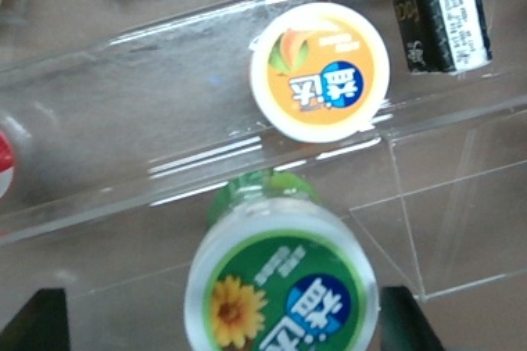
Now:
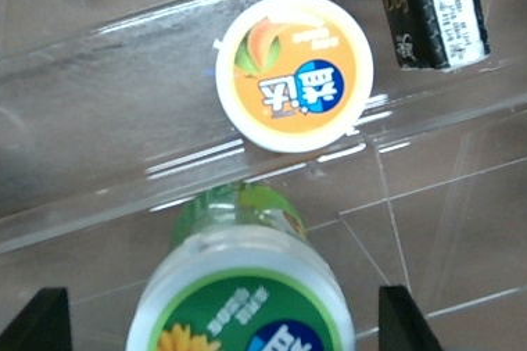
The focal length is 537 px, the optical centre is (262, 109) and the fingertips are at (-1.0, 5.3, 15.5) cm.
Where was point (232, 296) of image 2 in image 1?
[275, 253]
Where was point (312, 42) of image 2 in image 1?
[336, 45]
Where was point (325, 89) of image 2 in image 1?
[347, 87]
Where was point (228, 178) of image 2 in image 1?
[253, 168]
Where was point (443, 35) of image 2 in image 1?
[450, 42]
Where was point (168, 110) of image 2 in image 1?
[198, 107]
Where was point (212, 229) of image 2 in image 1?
[255, 201]
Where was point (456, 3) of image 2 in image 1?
[463, 14]
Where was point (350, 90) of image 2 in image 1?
[368, 89]
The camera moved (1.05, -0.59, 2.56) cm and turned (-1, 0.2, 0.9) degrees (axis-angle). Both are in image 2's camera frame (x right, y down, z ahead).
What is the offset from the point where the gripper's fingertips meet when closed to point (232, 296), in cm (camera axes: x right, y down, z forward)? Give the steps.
Match in image 1: (275, 253)
Lens distortion: small
With the camera's turn undone = (275, 253) rotated by (1, -0.2, -0.9) degrees = (275, 243)
Disparity in y = 243 − 296 = -53 px
Pixels from centre = 243 − 109 = 134 px
Depth = (focal length × move down − pixels from centre × move ahead) ÷ disparity = (537 × (-0.59) − 134 × 2.56) ÷ (-53) = (-316.83 − 343.04) ÷ (-53) = -659.87 ÷ (-53) = 12.5 cm
Right of the camera = (x − centre x) × depth ÷ focal length = (232 − 262) × 12.5 ÷ 537 = -0.7 cm
Down from the camera = (y − centre y) × depth ÷ focal length = (296 − 109) × 12.5 ÷ 537 = 4.4 cm
From the fingertips = (right, down, depth) − fingertips = (-0.7, 4.4, 12.5) − (-1.0, 5.3, 15.5) = (0.3, -0.9, -3.0) cm
Is that point where the fingertips would close? maybe
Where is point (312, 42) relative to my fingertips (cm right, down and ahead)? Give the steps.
Match in image 1: (336, 45)
Lens distortion: small
With the camera's turn undone = (336, 45) rotated by (1, -0.2, -0.9) degrees = (333, 34)
Disparity in x = 333 − 312 = 21 px
Pixels from centre = 333 − 262 = 71 px
Depth = (focal length × move right − pixels from centre × move ahead) ÷ disparity = (537 × 1.05 − 71 × 2.56) ÷ 21 = (563.85 − 181.76) ÷ 21 = 382.09 ÷ 21 = 18.2 cm
Right of the camera = (x − centre x) × depth ÷ focal length = (312 − 262) × 18.2 ÷ 537 = 1.7 cm
Down from the camera = (y − centre y) × depth ÷ focal length = (42 − 109) × 18.2 ÷ 537 = -2.3 cm
From the fingertips = (right, down, depth) − fingertips = (1.7, -2.3, 18.2) − (-1.0, 5.3, 15.5) = (2.7, -7.6, 2.7) cm
Is that point where the fingertips would close? no
